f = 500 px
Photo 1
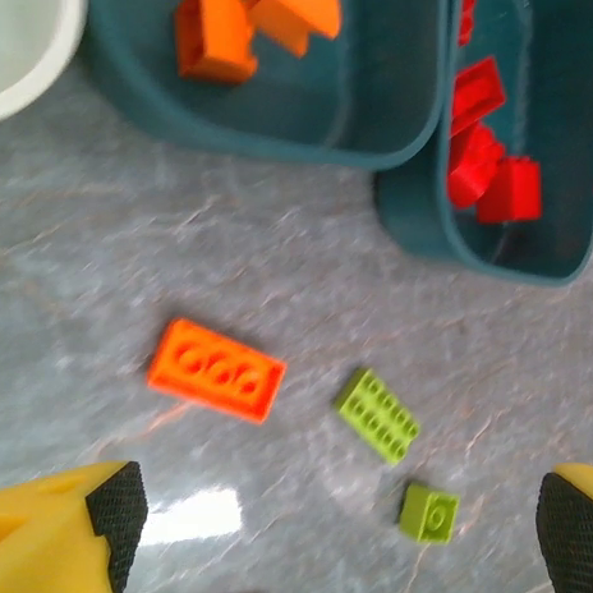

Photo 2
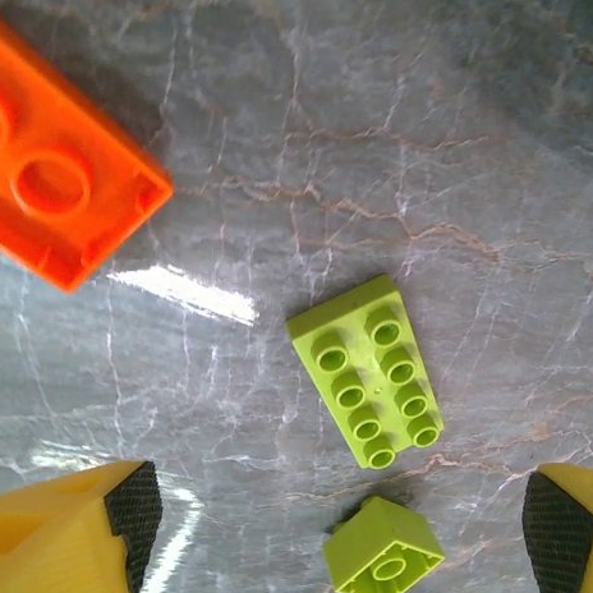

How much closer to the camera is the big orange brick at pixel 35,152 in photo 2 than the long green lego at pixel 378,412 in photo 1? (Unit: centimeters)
22.2 cm
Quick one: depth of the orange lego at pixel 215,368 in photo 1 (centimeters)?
Roughly 24.7 cm
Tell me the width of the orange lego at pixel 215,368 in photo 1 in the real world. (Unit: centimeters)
Roughly 3.4 cm
